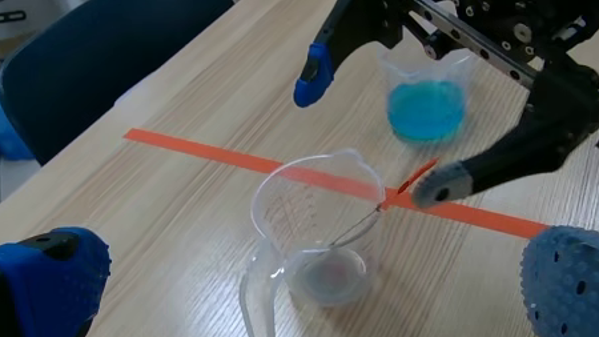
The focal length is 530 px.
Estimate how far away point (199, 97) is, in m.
0.661
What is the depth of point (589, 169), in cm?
44.9
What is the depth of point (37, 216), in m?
0.558
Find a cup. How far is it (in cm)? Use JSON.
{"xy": [316, 221], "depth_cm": 43.4}
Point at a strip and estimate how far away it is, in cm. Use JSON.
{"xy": [497, 221], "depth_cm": 43.0}
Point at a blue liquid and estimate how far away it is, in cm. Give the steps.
Position in the image: (427, 108)
Edge pixels: (388, 111), (463, 111)
Span in pixels = 463 − 388 = 75 px
True span ≈ 7.1 cm
Depth = focal length × true span / span in pixels = 530 × 7.1 / 75 = 50.2 cm
